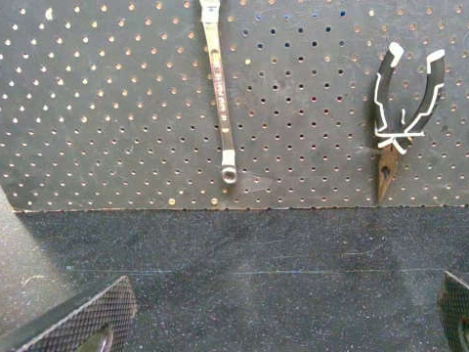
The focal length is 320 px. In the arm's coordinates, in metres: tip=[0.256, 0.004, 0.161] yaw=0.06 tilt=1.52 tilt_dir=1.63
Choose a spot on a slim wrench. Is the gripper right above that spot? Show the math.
Slim wrench: pixel (220, 93)
Going straight down, the gripper lands: below the image
Error right in the image: about -0.073 m
Error up in the image: about 0.239 m
Image right, in the arm's axes = (cos(yaw), sin(yaw)) = (cos(0.06), sin(0.06)) = (0.998, 0.060)
Image up, in the arm's axes = (-sin(yaw), cos(yaw)) = (-0.060, 0.998)
Move = error right * image right + error up * image up = -0.073 * (0.998, 0.060) + 0.239 * (-0.060, 0.998) = (-0.087, 0.234) m
Target = tip + move = (0.256, 0.004) + (-0.087, 0.234) = (0.169, 0.238) m
Length of the move = sqrt((-0.087)^2 + 0.234^2) = 0.250 m
Lined up (within 0.02 m)? 0.250 >= 0.02, so no
